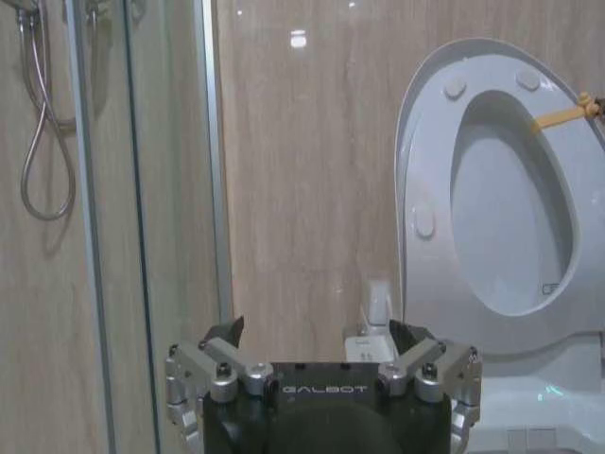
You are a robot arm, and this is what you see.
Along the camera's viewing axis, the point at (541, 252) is 0.562 m out.
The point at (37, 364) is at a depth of 0.894 m.
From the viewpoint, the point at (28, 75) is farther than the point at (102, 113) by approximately 0.414 m.
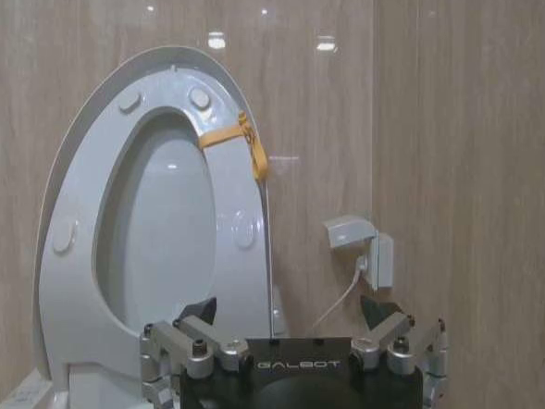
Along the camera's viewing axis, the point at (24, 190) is 0.795 m out.
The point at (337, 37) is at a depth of 0.823 m.
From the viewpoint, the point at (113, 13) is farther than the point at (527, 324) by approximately 0.495 m.
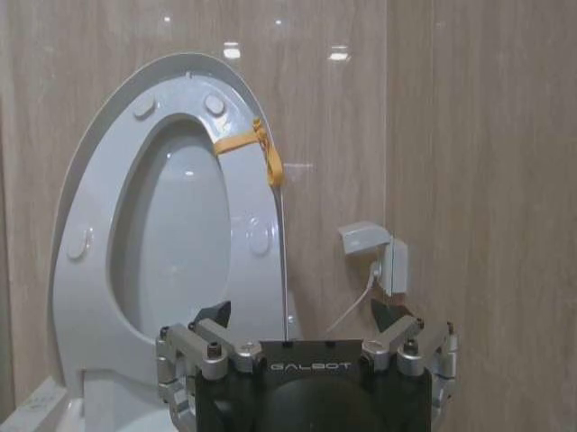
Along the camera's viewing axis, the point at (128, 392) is 0.444 m out.
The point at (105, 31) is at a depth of 0.776 m.
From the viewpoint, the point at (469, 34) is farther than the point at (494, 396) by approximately 0.060 m.
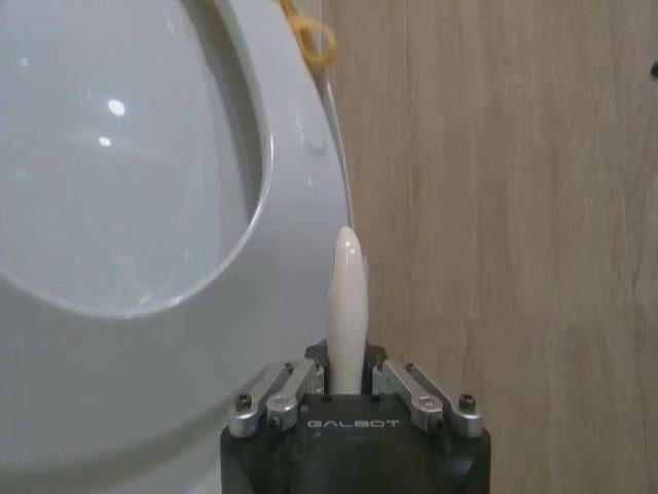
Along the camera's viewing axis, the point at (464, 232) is 0.534 m out.
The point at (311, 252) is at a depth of 0.259 m.
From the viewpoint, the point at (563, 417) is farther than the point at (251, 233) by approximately 0.183 m.
